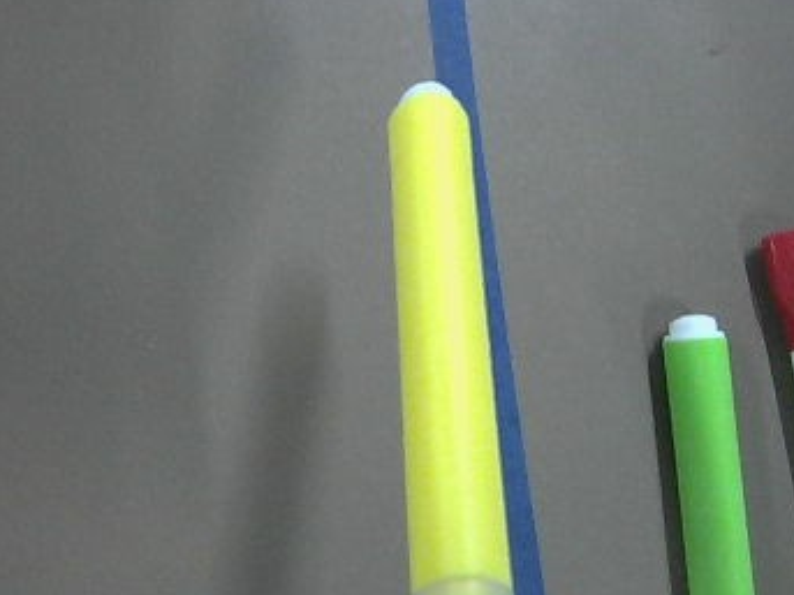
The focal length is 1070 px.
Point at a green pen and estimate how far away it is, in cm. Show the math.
Pixel: (700, 371)
Edge pixels: (686, 553), (748, 546)
Span in the image = √((748 - 686)² + (553 - 546)²) = 62 px
Actual span ≈ 1.4 cm
Distance = focal length × actual span / span in the image = 1070 × 1.4 / 62 = 24.2 cm
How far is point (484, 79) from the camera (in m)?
0.263
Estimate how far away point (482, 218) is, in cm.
25.6
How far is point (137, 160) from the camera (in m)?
0.244
